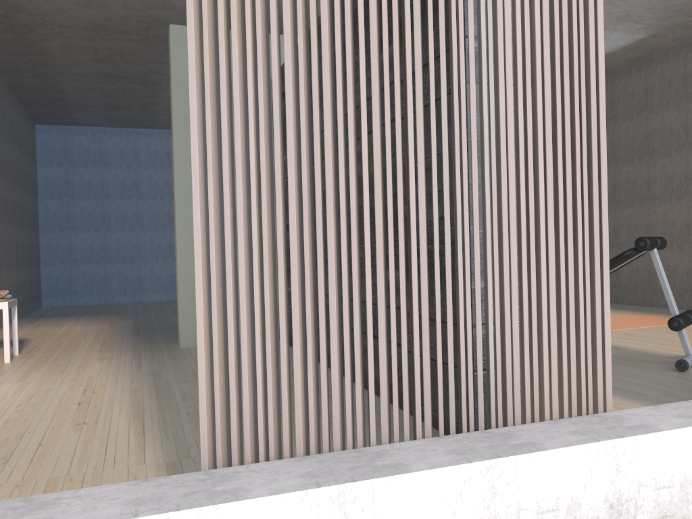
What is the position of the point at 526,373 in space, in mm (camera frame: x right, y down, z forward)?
(466, 294, 1549)

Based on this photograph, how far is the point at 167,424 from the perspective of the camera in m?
2.54

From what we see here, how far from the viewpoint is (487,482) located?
127 centimetres

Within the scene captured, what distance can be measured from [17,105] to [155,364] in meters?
5.46

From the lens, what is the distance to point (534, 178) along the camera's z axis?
1592 millimetres

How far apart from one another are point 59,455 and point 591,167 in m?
2.04

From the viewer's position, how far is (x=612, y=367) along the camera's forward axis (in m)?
3.44

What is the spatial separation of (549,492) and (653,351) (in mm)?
3060

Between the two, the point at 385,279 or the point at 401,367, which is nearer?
the point at 385,279

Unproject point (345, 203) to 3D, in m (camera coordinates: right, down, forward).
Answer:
(0.00, -0.13, 1.39)

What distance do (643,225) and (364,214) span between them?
6.26 m

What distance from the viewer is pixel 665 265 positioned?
645cm

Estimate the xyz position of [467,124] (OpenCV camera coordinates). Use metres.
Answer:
(0.42, -0.47, 2.07)

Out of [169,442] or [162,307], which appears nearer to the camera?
[169,442]

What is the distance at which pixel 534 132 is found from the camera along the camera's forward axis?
1581 mm

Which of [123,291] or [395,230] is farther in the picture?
[123,291]

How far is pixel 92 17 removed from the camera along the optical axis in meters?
5.11

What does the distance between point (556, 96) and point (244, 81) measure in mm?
820

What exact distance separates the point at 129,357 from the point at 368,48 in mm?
2750

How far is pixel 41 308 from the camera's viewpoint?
887cm

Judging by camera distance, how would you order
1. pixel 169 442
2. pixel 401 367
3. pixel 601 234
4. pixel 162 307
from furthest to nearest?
pixel 162 307 > pixel 401 367 > pixel 169 442 > pixel 601 234

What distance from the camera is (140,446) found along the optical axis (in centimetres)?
226

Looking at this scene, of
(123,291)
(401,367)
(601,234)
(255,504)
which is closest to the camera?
(255,504)
